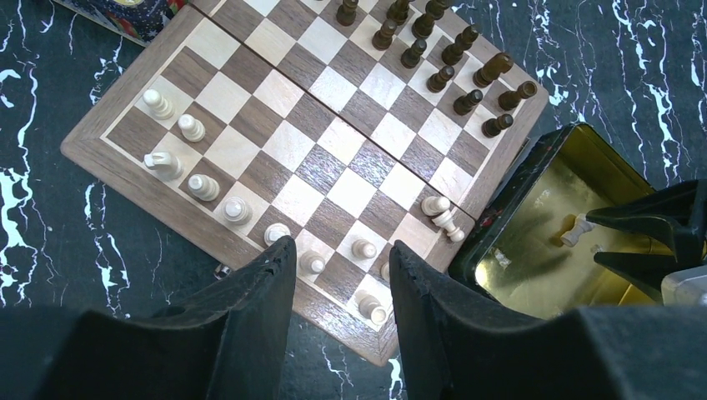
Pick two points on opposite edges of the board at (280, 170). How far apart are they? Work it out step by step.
True span ≈ 14.3 cm
Opposite edges: (219, 260), (325, 106)
Span in pixels = √((325 − 219)² + (260 − 106)²) = 187 px
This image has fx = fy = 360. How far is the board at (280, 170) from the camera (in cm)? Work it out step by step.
Distance from the camera = focal length × true span ÷ span in pixels = 360 × 14.3 ÷ 187 = 27.5 cm
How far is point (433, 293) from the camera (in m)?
0.087
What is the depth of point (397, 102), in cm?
29.9
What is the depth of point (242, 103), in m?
0.275
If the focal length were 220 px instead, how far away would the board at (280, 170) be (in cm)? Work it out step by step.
Distance from the camera = focal length × true span ÷ span in pixels = 220 × 14.3 ÷ 187 = 16.8 cm
